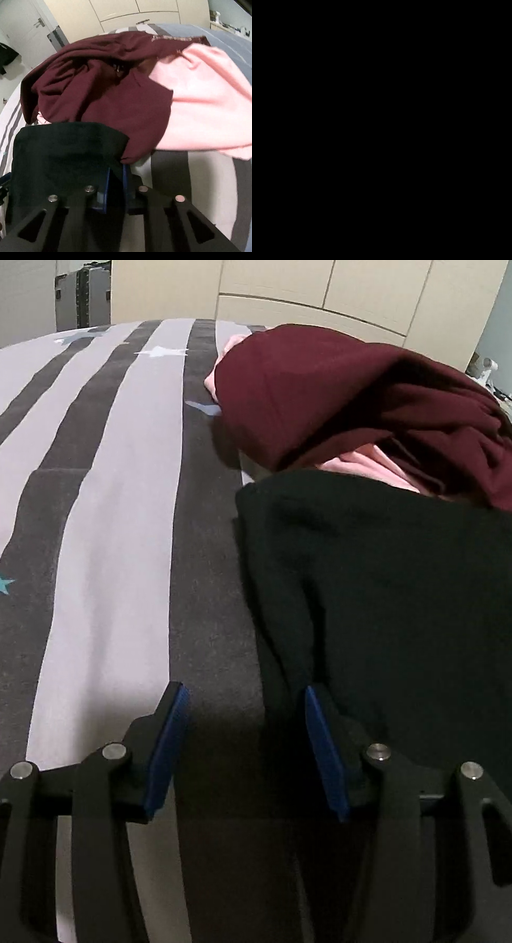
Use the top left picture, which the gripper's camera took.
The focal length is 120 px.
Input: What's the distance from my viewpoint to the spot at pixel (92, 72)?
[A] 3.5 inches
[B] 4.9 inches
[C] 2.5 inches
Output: B
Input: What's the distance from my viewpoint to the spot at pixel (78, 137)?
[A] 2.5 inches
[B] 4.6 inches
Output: B
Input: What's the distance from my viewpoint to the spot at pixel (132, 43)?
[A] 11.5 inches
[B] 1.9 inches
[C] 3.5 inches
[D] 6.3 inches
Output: D
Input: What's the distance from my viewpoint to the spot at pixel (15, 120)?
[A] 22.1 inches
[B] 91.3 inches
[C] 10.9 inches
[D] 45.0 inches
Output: C
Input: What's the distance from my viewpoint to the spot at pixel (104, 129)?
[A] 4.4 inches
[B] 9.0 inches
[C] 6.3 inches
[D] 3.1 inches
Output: A
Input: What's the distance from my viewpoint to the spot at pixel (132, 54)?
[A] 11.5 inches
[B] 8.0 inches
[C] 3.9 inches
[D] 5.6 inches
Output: D
